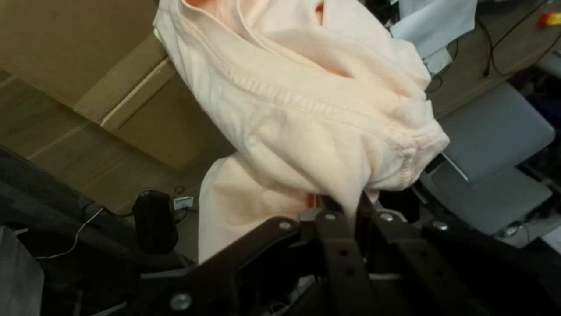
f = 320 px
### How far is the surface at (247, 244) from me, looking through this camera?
10.8 cm

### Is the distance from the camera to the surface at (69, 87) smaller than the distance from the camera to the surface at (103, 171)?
Yes

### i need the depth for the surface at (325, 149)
14.0 cm

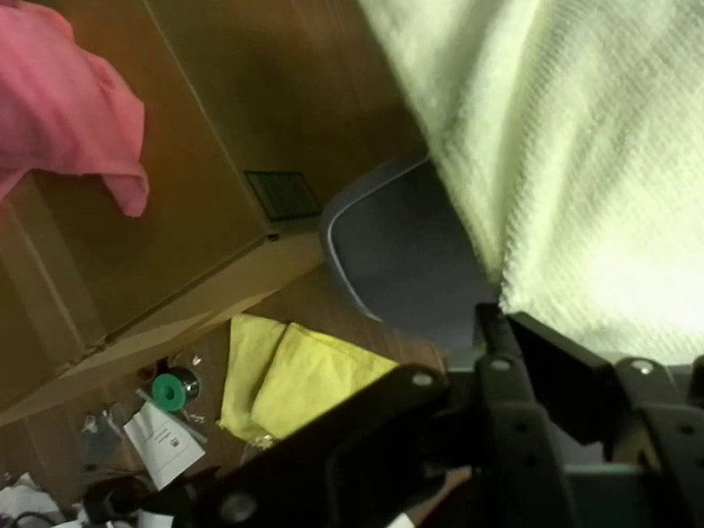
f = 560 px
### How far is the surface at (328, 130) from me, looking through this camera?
51.8 cm

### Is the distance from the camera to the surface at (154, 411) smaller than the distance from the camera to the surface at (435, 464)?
No

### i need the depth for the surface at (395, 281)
25.1 cm

